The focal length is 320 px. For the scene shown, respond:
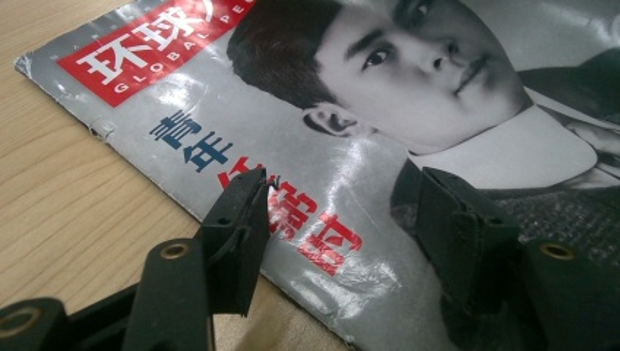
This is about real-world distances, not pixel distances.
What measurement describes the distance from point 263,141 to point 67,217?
7.7 centimetres

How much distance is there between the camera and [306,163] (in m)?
0.12

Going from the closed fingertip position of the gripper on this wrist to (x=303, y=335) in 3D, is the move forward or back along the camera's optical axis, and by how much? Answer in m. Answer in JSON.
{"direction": "back", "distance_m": 0.019}

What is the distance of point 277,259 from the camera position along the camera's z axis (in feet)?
0.33

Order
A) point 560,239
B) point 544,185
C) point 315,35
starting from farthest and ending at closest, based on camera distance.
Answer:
point 315,35 > point 544,185 > point 560,239

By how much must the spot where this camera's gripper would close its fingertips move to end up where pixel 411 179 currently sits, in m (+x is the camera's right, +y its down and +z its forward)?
(0.027, -0.005, 0.003)

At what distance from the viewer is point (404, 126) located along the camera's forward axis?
0.419ft

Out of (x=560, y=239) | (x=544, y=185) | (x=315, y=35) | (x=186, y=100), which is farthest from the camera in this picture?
(x=315, y=35)

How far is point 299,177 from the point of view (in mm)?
116

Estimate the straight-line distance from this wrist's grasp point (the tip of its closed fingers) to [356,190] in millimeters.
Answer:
6

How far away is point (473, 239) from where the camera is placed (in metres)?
0.07

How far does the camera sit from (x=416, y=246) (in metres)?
0.10

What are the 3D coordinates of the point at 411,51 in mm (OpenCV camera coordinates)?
(49, -59, 151)

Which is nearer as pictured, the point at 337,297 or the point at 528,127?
the point at 337,297

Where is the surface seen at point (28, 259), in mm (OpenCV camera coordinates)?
(-96, 29, 107)

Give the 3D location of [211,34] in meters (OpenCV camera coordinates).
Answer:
(-0.051, -0.073, 0.164)

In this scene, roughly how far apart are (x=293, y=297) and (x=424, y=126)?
0.272ft

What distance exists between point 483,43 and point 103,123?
0.18 meters

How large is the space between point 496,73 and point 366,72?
2.31 inches

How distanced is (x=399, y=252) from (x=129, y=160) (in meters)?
0.10

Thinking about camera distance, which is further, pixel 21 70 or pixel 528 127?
pixel 21 70

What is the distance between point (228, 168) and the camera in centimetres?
11.8

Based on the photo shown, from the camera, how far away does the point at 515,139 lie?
12.2cm

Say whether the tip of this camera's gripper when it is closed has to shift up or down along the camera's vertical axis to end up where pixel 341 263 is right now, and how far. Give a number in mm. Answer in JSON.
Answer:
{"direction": "down", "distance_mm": 21}

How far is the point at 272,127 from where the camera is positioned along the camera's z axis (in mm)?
129

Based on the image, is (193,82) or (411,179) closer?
(411,179)
